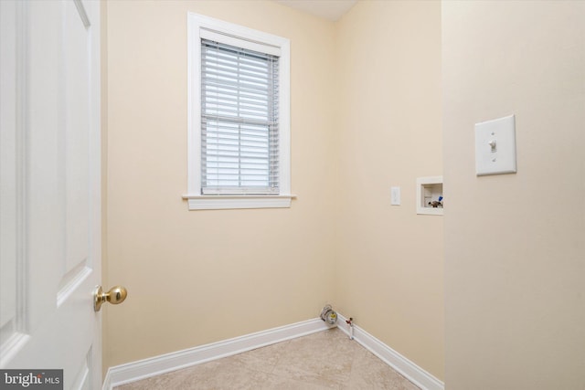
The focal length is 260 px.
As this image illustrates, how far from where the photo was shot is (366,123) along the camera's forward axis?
6.57 feet

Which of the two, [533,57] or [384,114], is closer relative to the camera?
[533,57]

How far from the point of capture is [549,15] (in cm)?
52

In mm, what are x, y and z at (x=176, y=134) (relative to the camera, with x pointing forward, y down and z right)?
(1747, -398, -764)

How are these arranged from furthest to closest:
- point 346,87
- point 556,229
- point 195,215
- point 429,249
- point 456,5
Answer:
point 346,87
point 195,215
point 429,249
point 456,5
point 556,229

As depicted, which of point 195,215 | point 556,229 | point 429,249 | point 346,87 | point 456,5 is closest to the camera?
point 556,229

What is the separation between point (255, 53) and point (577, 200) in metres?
2.06

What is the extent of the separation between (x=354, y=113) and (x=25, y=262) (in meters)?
2.10

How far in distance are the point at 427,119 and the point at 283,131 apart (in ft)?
3.35

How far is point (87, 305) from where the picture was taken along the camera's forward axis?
2.03ft

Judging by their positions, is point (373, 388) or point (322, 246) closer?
point (373, 388)

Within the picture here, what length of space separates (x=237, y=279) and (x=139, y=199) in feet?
2.79

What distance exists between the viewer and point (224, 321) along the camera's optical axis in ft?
6.16

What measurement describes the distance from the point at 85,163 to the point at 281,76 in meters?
1.75

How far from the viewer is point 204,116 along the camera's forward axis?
1871 mm

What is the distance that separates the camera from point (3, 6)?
1.04ft

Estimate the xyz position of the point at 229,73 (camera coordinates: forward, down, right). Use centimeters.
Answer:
(195, -90, -46)

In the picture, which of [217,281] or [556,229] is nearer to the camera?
[556,229]

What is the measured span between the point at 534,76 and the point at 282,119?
1687 millimetres

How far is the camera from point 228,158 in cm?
195

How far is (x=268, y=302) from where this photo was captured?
2033 mm

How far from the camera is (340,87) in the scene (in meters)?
2.28

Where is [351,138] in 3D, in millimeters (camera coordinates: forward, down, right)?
(2146, -460, 478)
